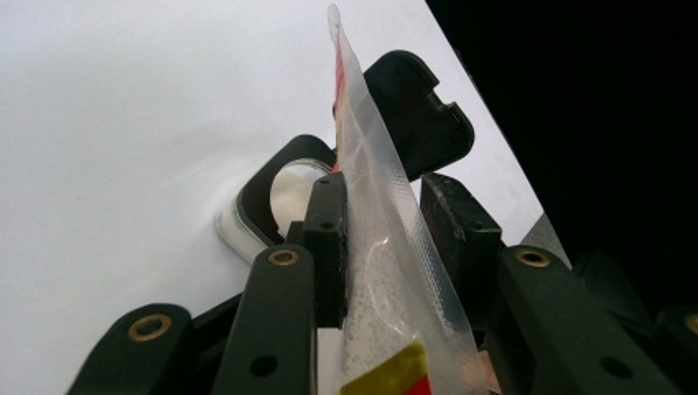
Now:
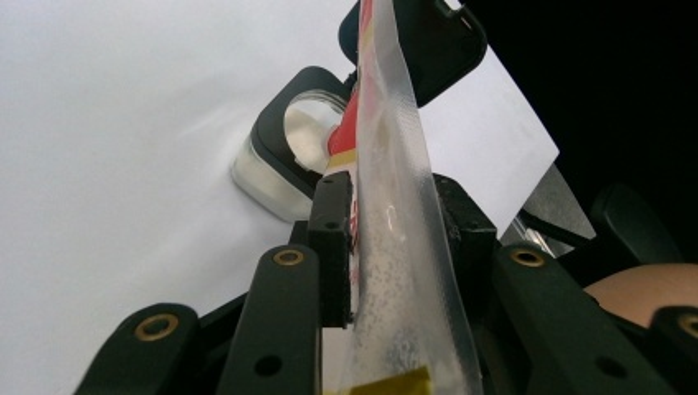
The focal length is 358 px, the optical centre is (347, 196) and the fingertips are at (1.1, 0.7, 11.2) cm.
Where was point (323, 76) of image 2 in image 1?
[316, 145]
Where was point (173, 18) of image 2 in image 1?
[175, 65]
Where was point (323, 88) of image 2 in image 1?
[315, 157]
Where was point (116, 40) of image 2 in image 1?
[114, 84]
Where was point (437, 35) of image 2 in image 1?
[425, 123]
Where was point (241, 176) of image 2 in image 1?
[225, 232]
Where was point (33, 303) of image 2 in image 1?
out of view
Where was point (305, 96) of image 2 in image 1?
[296, 162]
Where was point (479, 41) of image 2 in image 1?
[467, 137]
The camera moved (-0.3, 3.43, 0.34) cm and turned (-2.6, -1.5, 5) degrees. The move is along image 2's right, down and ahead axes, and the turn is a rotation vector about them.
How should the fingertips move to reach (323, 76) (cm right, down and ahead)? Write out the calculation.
Match in image 1: (316, 145)
Lens distortion: small
Without the rotation = (316, 145) rotated by (2.6, 1.5, -5) degrees = (320, 131)
Disparity in y = 131 - 76 = 55 px
Pixels from centre = 131 - 196 = -65 px
Depth = (focal length * move down - pixels from centre * move ahead) / disparity = (358 * 3.43 - (-65) * 0.34) / 55 = (1227.94 - (-22.1)) / 55 = 1250.04 / 55 = 22.7 cm
Right of the camera = (x - centre x) * depth / focal length = (323 - 347) * 22.7 / 358 = -1.5 cm
Down from the camera = (y - centre y) * depth / focal length = (76 - 196) * 22.7 / 358 = -7.6 cm
From the fingertips = (right, down, depth) - fingertips = (-1.5, -7.6, 22.7) - (1.1, 0.7, 11.2) = (-2.6, -8.3, 11.5) cm
Would the fingertips close on that exact spot? no
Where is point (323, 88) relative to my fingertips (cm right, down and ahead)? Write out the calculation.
Match in image 1: (315, 157)
Lens distortion: small
Without the rotation = (315, 157) rotated by (2.6, 1.5, -5) degrees = (320, 143)
Disparity in y = 143 - 88 = 55 px
Pixels from centre = 143 - 196 = -53 px
Depth = (focal length * move down - pixels from centre * move ahead) / disparity = (358 * 3.43 - (-53) * 0.34) / 55 = (1227.94 - (-18.02)) / 55 = 1245.96 / 55 = 22.7 cm
Right of the camera = (x - centre x) * depth / focal length = (323 - 347) * 22.7 / 358 = -1.5 cm
Down from the camera = (y - centre y) * depth / focal length = (88 - 196) * 22.7 / 358 = -6.8 cm
From the fingertips = (right, down, depth) - fingertips = (-1.5, -6.8, 22.7) - (1.1, 0.7, 11.2) = (-2.6, -7.5, 11.5) cm
Would the fingertips close on that exact spot? no
